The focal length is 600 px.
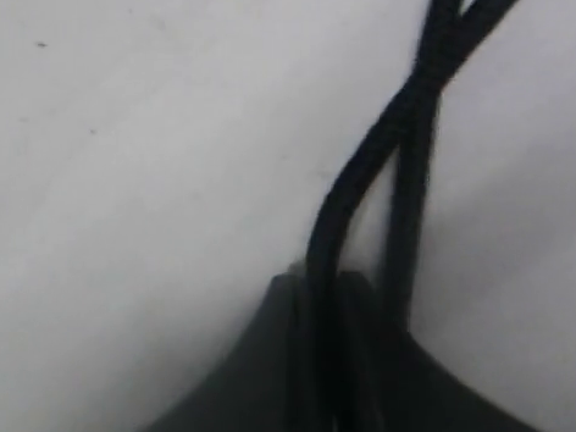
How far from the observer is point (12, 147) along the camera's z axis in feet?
0.421

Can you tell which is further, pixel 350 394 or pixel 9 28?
pixel 9 28

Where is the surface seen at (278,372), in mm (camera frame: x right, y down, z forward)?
(-1, 21, 81)

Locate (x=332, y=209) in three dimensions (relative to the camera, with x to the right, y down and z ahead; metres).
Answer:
(0.009, -0.001, 0.114)

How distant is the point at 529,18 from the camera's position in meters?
0.106

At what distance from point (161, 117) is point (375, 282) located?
0.176ft

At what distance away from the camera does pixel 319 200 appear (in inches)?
4.57

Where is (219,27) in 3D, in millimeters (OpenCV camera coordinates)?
(-14, -37, 118)

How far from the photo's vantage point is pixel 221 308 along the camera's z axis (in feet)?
0.399

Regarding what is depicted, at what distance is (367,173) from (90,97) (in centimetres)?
5.9

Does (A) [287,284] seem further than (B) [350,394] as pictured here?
Yes

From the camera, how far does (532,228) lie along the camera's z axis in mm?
109

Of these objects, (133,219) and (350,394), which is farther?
(133,219)

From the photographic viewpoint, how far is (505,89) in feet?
0.353

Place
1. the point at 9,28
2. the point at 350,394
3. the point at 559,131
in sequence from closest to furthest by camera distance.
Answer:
the point at 350,394 → the point at 559,131 → the point at 9,28

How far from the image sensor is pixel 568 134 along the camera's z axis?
10.6 cm

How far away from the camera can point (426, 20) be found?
0.109 meters

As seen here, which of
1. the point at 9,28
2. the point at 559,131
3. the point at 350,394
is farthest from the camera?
the point at 9,28

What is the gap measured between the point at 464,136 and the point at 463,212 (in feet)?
0.047

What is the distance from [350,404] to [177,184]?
58 mm

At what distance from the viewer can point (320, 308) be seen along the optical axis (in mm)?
116

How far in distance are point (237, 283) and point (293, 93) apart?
3.9cm

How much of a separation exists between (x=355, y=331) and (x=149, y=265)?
5.0 centimetres
